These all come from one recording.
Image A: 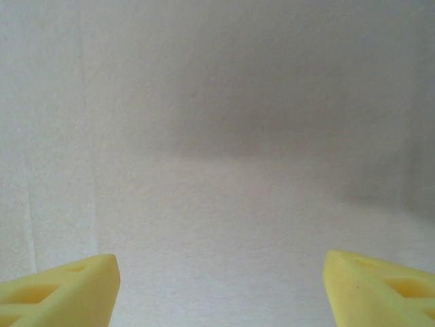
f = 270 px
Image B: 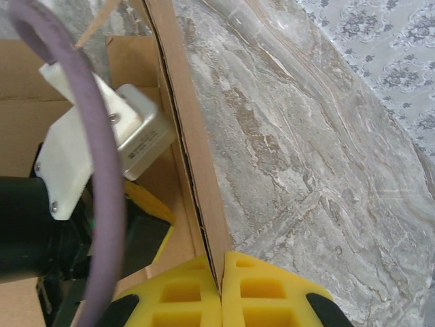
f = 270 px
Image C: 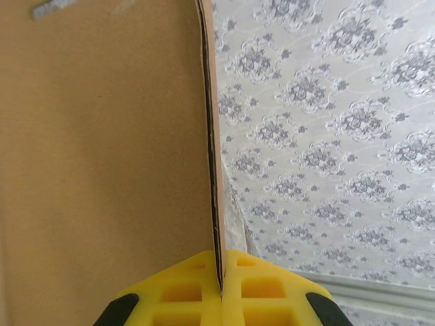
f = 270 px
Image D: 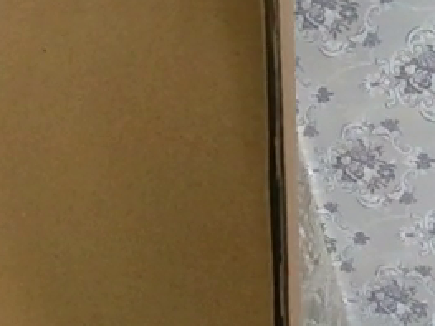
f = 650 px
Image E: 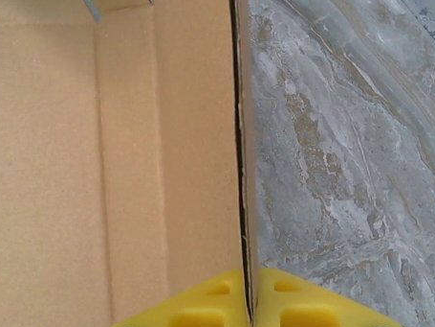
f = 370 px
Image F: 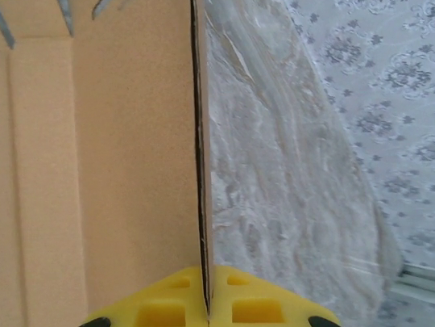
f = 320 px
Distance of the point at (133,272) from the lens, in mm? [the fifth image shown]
The point at (133,272) sits about 268 mm away.
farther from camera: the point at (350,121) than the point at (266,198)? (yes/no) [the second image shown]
yes
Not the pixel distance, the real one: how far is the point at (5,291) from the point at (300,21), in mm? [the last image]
Around 462 mm, point to point.
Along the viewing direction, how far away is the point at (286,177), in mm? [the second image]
Maybe 333 mm.
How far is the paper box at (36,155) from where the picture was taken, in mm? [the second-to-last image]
About 268 mm from the camera.
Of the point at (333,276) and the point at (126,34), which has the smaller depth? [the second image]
The point at (126,34), by the look of it.
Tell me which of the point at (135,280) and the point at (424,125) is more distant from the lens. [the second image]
The point at (424,125), I'd say.
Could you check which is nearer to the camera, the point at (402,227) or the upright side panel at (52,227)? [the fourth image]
The upright side panel at (52,227).
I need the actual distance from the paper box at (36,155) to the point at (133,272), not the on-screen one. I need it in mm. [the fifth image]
~105 mm
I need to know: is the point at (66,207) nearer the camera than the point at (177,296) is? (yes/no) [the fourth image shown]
no
